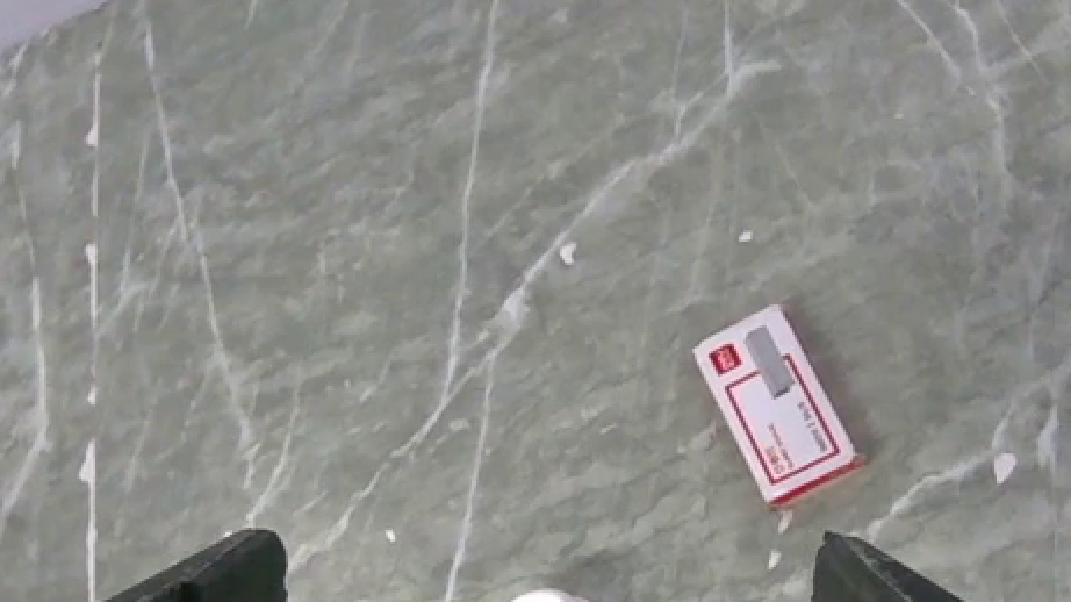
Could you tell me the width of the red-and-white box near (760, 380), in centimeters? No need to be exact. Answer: Just about 4 cm.
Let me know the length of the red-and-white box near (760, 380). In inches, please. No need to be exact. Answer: Around 3 in long.
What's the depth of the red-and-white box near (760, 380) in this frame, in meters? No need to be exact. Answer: The camera is 0.37 m from the red-and-white box near (760, 380).
